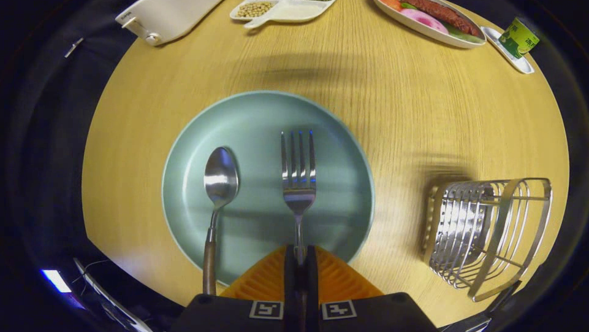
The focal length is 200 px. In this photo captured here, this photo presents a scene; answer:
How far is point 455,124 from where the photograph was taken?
0.527ft

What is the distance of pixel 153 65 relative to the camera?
10.06 inches

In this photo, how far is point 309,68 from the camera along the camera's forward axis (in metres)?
0.197

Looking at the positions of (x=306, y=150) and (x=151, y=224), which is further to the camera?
(x=151, y=224)

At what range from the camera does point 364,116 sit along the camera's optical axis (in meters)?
0.181

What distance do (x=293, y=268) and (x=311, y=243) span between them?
0.073m

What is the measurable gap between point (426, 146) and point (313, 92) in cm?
13.0

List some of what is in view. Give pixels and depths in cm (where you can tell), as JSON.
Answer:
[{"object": "wire cutlery holder", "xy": [482, 229]}, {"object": "white toaster", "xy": [176, 3]}, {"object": "small white dish", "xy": [524, 67]}, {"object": "spoon", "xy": [218, 199], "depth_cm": 18.4}, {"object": "pale green plate", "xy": [250, 119], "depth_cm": 19.1}, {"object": "wooden table", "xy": [397, 100], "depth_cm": 17.6}]

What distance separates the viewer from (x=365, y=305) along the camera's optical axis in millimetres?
55

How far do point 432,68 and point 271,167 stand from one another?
0.754ft

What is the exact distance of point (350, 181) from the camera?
0.167 m

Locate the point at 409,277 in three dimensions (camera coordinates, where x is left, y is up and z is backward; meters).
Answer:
(-0.121, -0.135, -0.156)

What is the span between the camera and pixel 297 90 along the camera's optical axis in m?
0.196

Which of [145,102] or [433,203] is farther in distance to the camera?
[145,102]

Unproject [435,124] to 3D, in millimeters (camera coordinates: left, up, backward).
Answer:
(-144, 51, -166)

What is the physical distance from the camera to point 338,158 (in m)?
0.173

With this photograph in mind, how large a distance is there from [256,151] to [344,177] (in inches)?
3.42

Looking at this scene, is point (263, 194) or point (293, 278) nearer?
point (293, 278)
